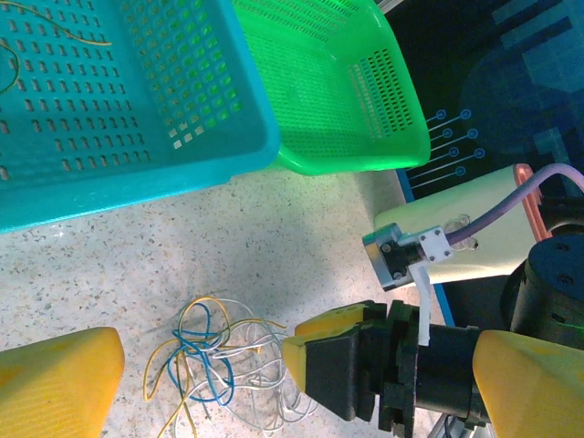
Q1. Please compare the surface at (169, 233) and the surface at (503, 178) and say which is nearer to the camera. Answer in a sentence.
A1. Between the surface at (169, 233) and the surface at (503, 178), the one closer to the camera is the surface at (169, 233).

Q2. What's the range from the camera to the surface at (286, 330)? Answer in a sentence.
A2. The depth of the surface at (286, 330) is 361 millimetres.

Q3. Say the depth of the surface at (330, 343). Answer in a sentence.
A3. From the lens, the surface at (330, 343) is about 231 millimetres away.

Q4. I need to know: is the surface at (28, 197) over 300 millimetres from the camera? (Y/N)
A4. N

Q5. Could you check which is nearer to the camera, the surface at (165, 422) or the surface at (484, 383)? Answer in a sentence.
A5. Between the surface at (165, 422) and the surface at (484, 383), the one closer to the camera is the surface at (484, 383).

